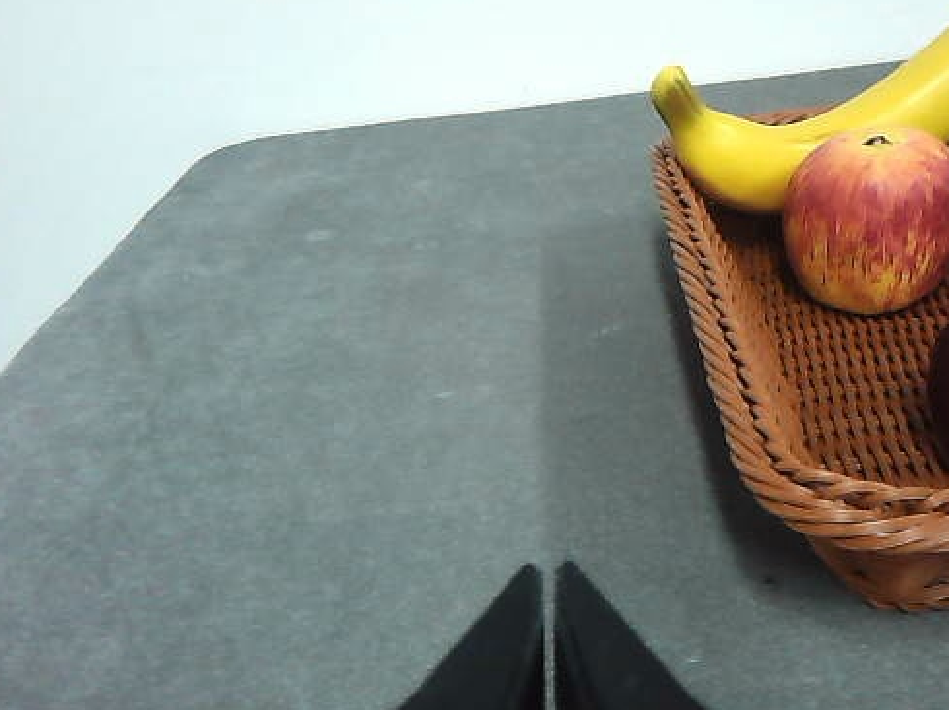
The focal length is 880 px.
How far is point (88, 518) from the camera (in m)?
0.33
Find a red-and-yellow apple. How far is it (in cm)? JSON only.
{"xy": [874, 200], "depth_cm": 33.2}
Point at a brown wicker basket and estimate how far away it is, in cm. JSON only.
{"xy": [818, 387], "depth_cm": 33.1}
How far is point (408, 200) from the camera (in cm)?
56.6
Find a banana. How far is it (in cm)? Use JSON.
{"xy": [944, 90], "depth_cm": 38.1}
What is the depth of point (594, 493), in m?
0.31
